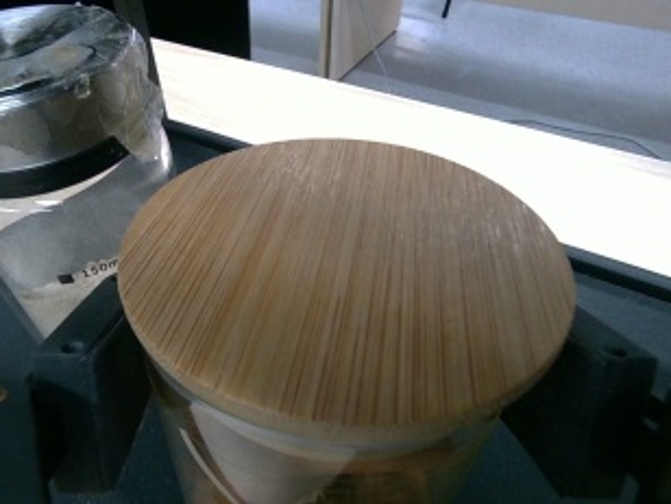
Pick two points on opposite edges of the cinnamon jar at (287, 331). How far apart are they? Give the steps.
Real size ≈ 5.4 cm
Edge pixels: (136, 331), (567, 331)
Size in the image = 567 − 136 = 431 px
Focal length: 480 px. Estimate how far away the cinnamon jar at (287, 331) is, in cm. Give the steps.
Distance from the camera = focal length × real size / size in the image = 480 × 5.4 / 431 = 6.0 cm
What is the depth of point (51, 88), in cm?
8.7
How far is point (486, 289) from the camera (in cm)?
6.4
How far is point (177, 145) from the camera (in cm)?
28.0
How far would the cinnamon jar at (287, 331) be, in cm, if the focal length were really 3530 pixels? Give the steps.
Distance from the camera = focal length × real size / size in the image = 3530 × 5.4 / 431 = 44.2 cm
